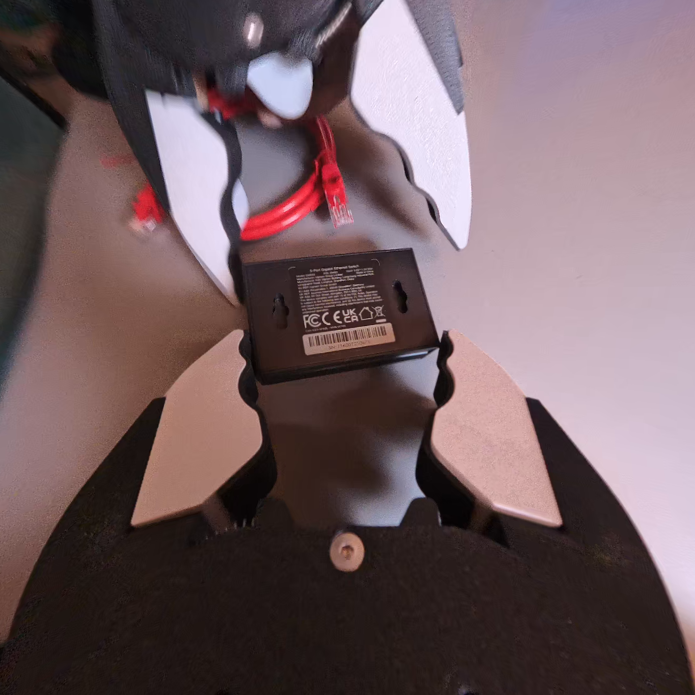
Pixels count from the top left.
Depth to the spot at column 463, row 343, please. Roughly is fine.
4 inches
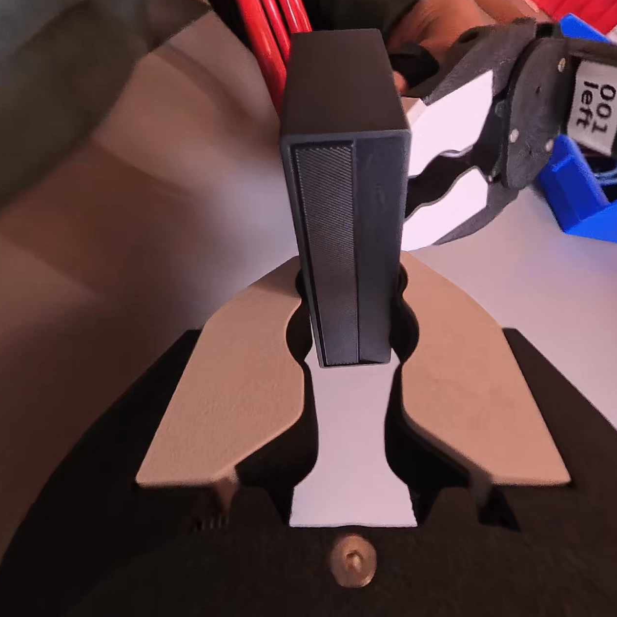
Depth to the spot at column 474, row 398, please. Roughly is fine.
3 inches
